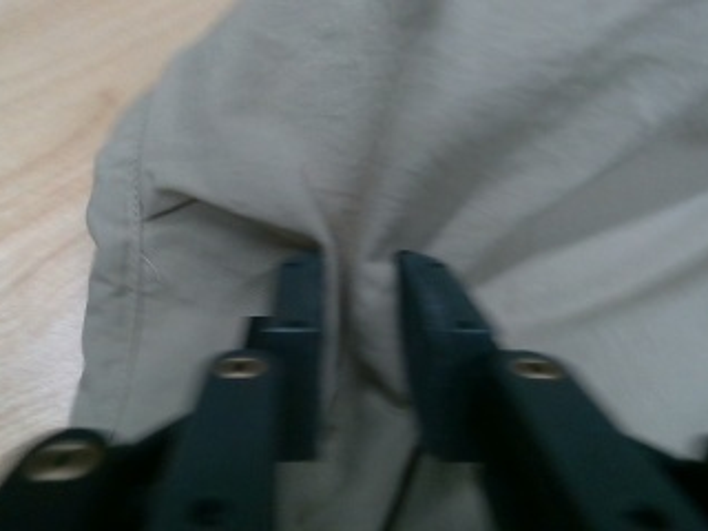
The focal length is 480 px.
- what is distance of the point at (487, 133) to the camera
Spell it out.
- twelve centimetres
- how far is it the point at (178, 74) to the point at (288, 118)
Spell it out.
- four centimetres
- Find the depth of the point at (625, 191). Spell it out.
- twelve centimetres
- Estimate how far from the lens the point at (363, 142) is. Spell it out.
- twelve centimetres
